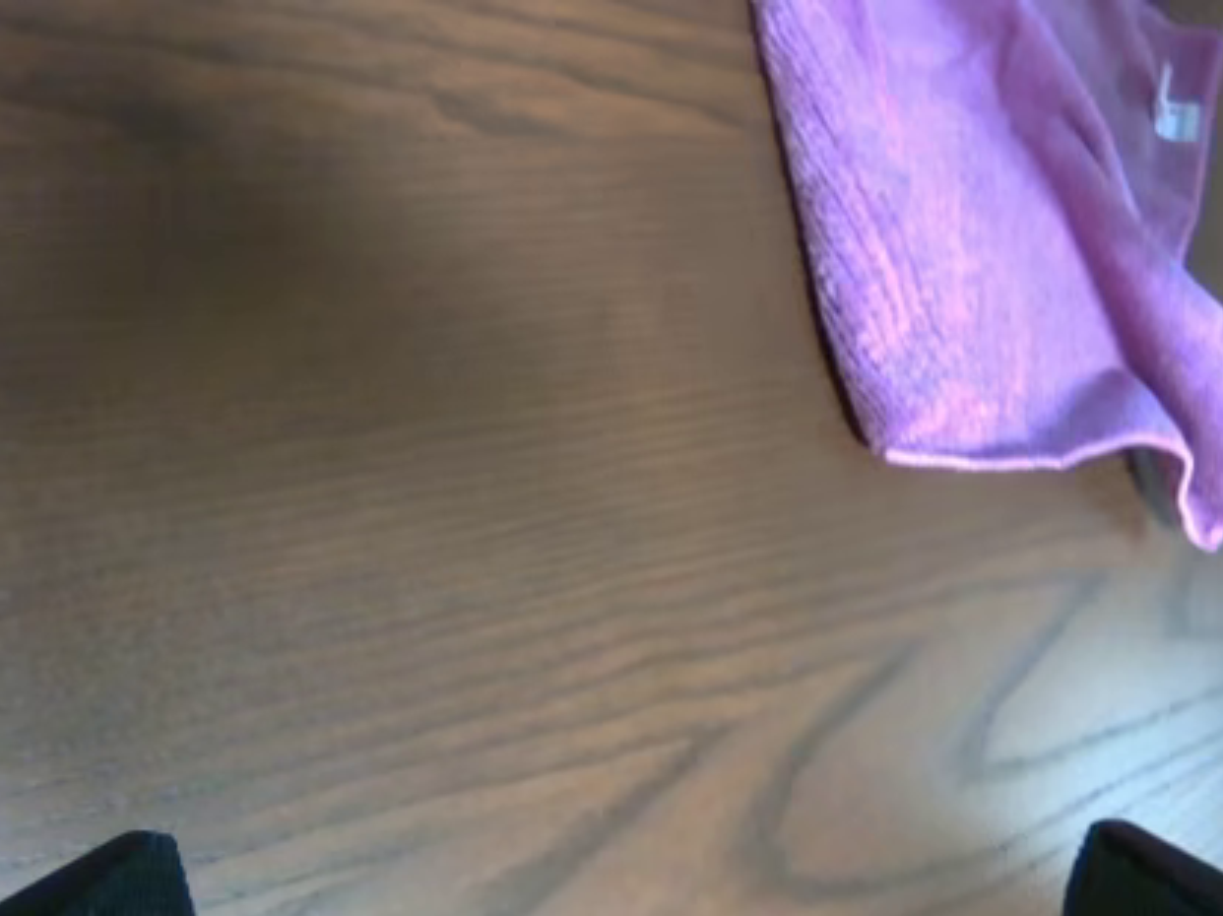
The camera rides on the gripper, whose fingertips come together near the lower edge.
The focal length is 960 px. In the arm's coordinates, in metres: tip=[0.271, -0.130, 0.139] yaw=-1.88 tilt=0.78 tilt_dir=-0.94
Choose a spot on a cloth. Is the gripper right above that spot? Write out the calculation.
Cloth: at (994, 119)
Where the gripper would land: (282, 758)
Error right in the picture: about 0.255 m
Error up in the picture: about 0.238 m
Picture right, in the arm's axes = (cos(yaw), sin(yaw)) = (cos(-1.88), sin(-1.88)) = (-0.304, -0.953)
Picture up, in the arm's axes = (-sin(yaw), cos(yaw)) = (0.953, -0.304)
Move = error right * picture right + error up * picture up = 0.255 * (-0.304, -0.953) + 0.238 * (0.953, -0.304) = (0.149, -0.315) m
New position = tip + move = (0.271, -0.130) + (0.149, -0.315) = (0.420, -0.445) m
Length of the move = sqrt(0.149^2 + (-0.315)^2) = 0.348 m
Lined up (within 0.02 m)? 0.348 >= 0.02, so no
